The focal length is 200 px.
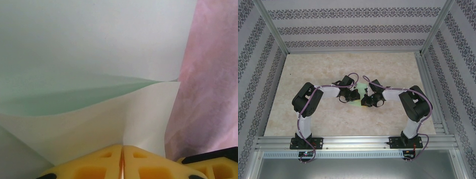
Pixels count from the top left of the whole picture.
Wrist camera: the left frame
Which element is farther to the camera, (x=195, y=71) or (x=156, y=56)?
(x=195, y=71)

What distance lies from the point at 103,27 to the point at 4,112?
41 millimetres

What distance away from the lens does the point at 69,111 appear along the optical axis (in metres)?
0.069

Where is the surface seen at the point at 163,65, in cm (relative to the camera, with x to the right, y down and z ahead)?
(2.1, -1.2, 9.4)

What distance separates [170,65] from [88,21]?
1.99 inches

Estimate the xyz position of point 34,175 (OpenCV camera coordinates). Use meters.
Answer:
(-0.029, 0.030, 0.069)

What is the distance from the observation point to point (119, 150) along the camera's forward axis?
0.272 feet

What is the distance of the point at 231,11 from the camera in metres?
0.121

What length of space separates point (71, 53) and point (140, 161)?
0.046 meters

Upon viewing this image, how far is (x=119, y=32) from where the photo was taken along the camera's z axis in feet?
0.239

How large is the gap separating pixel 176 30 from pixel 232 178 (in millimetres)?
73

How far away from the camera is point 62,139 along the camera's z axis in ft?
0.232

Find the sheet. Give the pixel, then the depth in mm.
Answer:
[79,25], 62 mm

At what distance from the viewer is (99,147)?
0.084m

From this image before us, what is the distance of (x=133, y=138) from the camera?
0.097m

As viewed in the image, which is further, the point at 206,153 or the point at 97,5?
the point at 206,153

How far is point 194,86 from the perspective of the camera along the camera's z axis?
0.120 metres

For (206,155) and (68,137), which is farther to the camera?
(206,155)
